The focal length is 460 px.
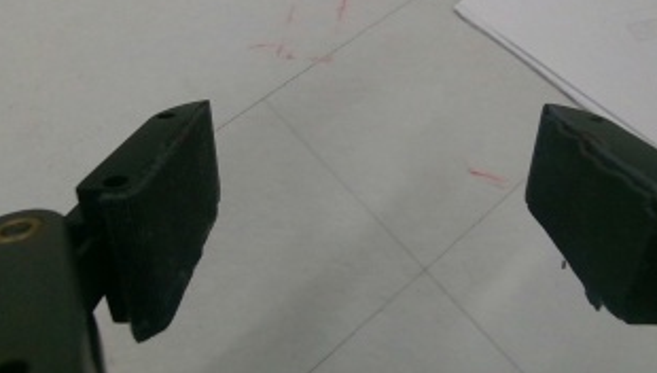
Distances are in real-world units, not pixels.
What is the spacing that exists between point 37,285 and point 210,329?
0.294 ft

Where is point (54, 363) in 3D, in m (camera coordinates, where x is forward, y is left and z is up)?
(0.053, 0.031, -0.020)

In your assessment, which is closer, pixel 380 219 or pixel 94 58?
pixel 380 219

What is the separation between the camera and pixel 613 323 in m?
0.139

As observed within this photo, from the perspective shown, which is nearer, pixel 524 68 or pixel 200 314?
pixel 200 314

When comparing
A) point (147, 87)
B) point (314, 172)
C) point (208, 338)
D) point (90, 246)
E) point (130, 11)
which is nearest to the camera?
point (90, 246)

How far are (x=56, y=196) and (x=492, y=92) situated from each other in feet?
0.559

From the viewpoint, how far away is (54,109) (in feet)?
0.624

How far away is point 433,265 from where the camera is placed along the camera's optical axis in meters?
0.151

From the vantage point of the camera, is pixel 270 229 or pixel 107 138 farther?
pixel 107 138

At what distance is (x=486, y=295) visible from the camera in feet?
0.478

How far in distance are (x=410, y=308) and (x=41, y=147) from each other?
15.3 centimetres

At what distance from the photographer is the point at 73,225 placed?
0.078m

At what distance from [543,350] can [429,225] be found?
51 millimetres

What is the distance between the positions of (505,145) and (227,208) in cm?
10.4

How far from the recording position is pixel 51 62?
20.2 cm

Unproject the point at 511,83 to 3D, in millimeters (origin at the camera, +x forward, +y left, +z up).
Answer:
(180, -73, 41)

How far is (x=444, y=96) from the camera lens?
17.9 cm

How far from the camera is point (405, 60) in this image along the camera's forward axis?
0.188 metres

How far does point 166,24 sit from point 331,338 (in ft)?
0.507

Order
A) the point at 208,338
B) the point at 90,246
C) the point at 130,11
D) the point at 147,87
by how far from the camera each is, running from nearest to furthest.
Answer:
the point at 90,246, the point at 208,338, the point at 147,87, the point at 130,11

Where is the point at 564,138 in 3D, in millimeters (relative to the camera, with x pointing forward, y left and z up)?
(90, -47, 10)

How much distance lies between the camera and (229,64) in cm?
19.4
